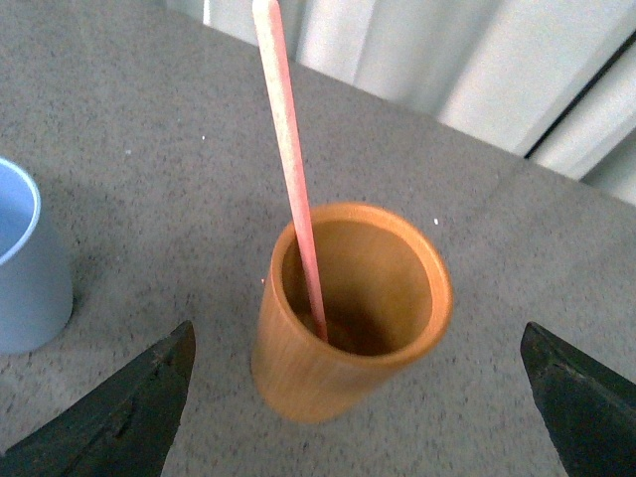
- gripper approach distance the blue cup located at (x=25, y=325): 7.7 cm.
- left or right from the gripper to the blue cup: Left.
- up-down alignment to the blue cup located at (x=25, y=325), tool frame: 6.7 cm down.
